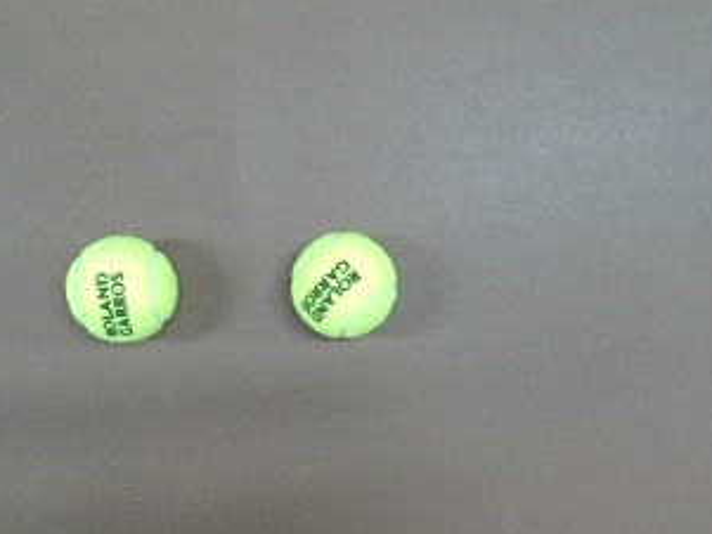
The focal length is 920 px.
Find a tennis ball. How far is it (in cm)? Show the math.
Location: (341, 275)
Endpoints: (292, 284), (396, 284)
Size in the image = 396 - 292 = 104 px
True size ≈ 6.5 cm
Distance from the camera = focal length · true size / size in the image = 920 · 6.5 / 104 = 57.5 cm
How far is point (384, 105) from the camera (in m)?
0.61
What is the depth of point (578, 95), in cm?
61.0
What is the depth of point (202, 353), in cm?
63.2
